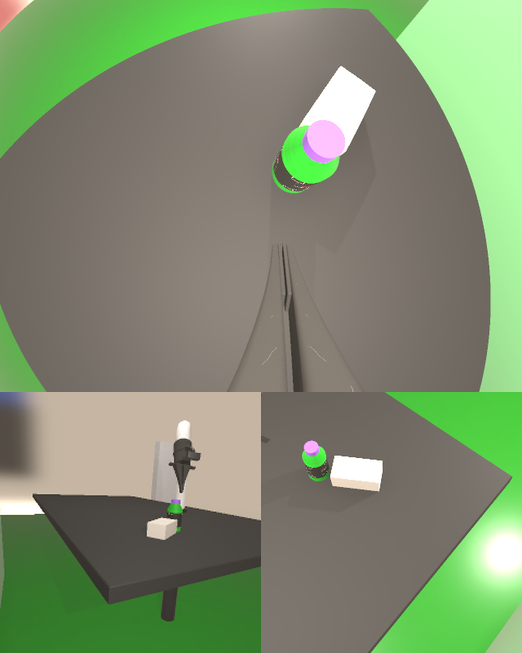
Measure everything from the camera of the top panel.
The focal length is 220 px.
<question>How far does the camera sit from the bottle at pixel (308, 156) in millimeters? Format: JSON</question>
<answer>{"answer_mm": 157}</answer>
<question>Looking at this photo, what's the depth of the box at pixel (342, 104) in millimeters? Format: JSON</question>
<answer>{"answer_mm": 221}</answer>
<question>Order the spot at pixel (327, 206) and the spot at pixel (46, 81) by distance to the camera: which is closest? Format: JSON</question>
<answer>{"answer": "spot at pixel (327, 206)"}</answer>
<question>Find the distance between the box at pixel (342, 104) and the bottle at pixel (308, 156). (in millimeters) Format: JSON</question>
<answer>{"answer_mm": 114}</answer>
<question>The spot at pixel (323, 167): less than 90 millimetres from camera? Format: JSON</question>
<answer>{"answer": false}</answer>
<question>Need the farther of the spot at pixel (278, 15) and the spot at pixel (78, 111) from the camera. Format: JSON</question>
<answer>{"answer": "spot at pixel (278, 15)"}</answer>
